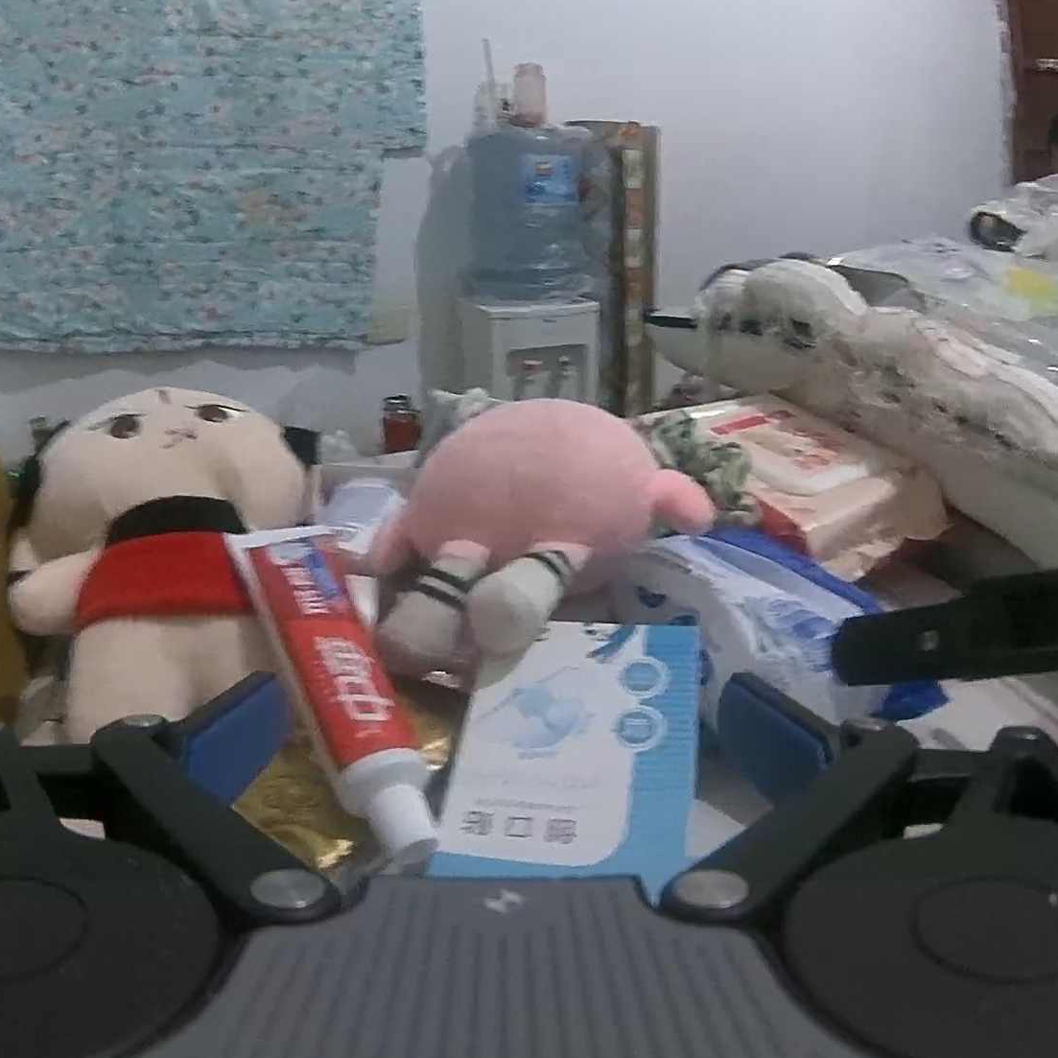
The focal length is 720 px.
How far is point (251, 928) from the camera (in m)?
0.058
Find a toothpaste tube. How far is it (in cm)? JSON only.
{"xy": [364, 736], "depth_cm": 18.6}
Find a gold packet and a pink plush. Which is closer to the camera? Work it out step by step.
Gold packet: pixel (294, 805), depth: about 18.8 cm
Pink plush: pixel (529, 502), depth: about 22.8 cm
Comparison: 18.8 < 22.8
Answer: gold packet
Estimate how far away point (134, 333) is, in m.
1.444
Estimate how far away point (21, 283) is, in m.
1.288
